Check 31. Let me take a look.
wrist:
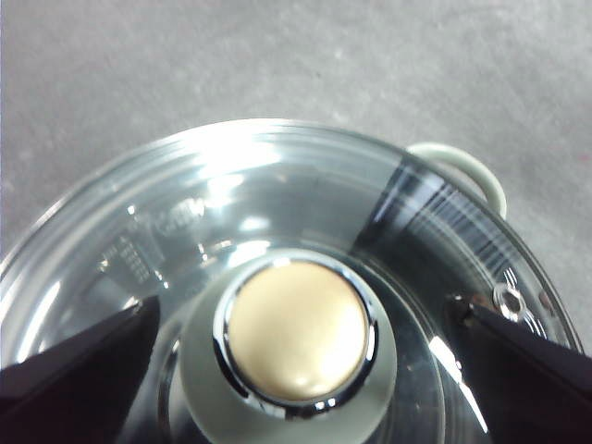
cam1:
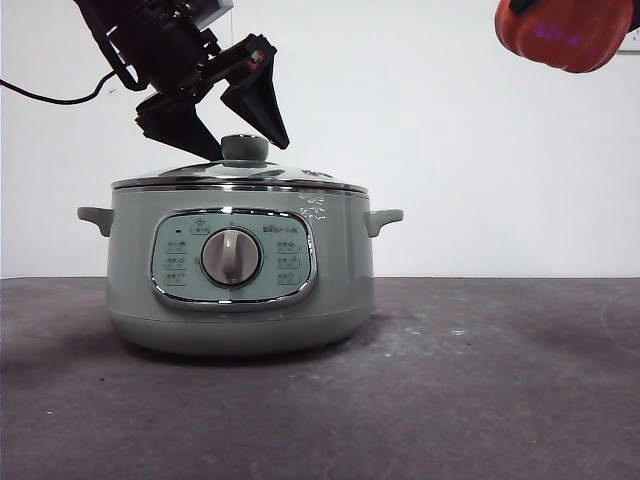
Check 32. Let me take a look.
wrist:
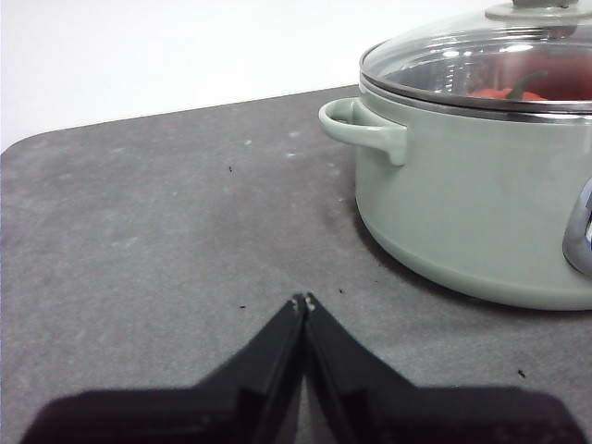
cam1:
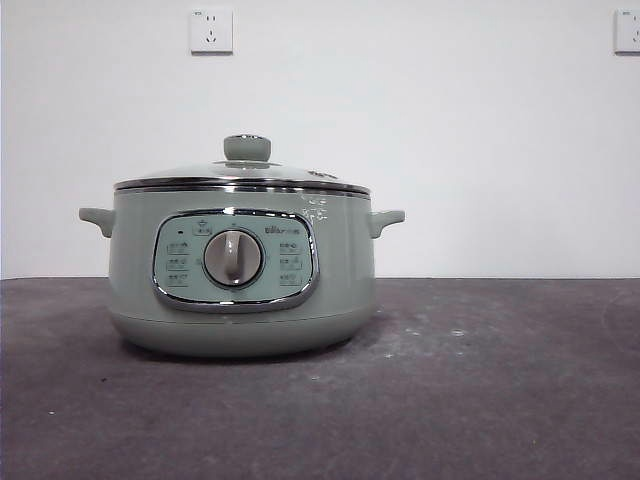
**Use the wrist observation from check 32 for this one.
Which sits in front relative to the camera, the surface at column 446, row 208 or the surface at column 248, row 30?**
The surface at column 446, row 208.

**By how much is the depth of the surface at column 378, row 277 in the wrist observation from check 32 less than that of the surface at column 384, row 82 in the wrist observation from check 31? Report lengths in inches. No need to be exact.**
5 in.

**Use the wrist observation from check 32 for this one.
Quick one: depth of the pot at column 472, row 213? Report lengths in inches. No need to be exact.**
9 in.

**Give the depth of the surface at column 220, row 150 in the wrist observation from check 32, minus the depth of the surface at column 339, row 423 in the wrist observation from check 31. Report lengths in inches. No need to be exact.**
18 in.

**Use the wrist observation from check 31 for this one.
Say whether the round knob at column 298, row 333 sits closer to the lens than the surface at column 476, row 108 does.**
Yes.

